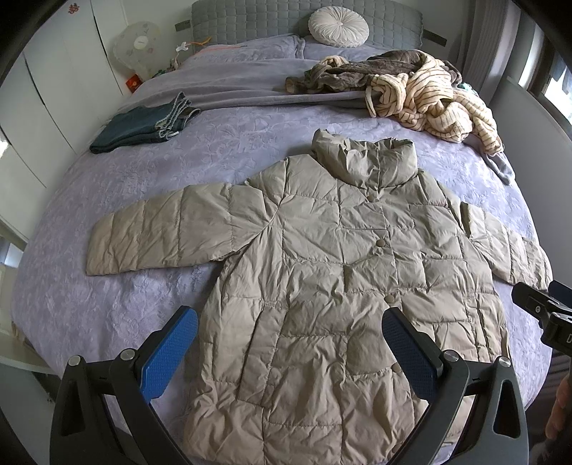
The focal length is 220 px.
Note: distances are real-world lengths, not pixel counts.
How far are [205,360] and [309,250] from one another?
0.198m

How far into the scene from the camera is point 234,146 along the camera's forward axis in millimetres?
438

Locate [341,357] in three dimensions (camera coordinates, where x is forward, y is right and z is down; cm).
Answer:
(21.5, 5.9, 12.4)

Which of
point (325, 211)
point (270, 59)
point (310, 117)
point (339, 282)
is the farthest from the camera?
point (270, 59)

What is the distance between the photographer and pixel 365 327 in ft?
0.741

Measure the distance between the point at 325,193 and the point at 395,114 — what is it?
17.01 inches

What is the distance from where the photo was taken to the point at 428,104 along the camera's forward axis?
41.7 centimetres

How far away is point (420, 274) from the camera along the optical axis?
0.891 ft

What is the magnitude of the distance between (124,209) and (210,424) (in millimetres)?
380

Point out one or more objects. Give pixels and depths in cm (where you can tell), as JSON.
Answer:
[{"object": "purple bedspread", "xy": [118, 304], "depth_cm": 27.0}, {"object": "fan", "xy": [137, 44]}, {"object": "round pillow", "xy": [338, 26]}, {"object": "beige quilted puffer coat", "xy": [340, 271], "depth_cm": 28.8}]

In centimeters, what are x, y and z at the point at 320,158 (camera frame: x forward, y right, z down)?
(36.8, 5.7, -15.3)

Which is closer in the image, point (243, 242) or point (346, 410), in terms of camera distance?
point (346, 410)

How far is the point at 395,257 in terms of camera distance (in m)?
0.293

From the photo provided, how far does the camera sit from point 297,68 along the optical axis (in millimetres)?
669

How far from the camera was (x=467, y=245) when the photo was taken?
11.60 inches

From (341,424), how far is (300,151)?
46.0cm

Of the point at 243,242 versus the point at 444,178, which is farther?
the point at 444,178

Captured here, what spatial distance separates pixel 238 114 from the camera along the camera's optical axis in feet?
1.673
